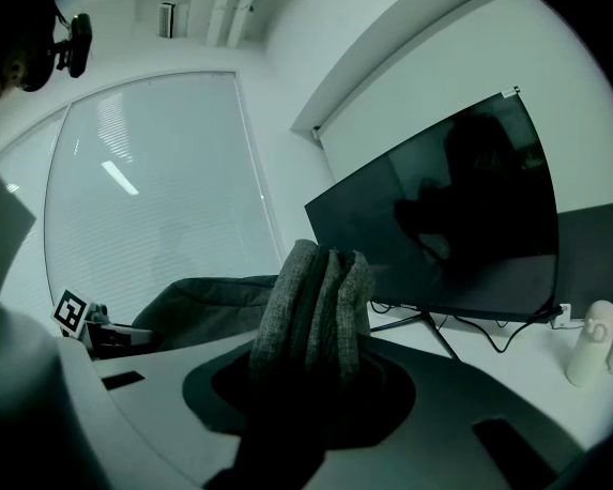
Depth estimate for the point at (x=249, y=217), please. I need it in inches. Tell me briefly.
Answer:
The point at (x=249, y=217) has a depth from the camera of 29.2 in.
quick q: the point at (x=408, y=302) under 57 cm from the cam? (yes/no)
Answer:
Yes
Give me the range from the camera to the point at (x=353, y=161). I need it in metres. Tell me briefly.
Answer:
The point at (x=353, y=161) has a depth from the camera of 0.756 m.
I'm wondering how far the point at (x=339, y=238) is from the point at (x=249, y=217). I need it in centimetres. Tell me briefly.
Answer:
The distance separating the point at (x=249, y=217) and the point at (x=339, y=238) is roughly 45.5 cm.
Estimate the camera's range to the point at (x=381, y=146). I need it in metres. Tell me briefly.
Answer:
The distance from the camera to the point at (x=381, y=146) is 0.611 m.
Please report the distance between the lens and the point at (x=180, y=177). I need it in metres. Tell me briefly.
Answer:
The camera sees the point at (x=180, y=177) at a depth of 0.590 m.
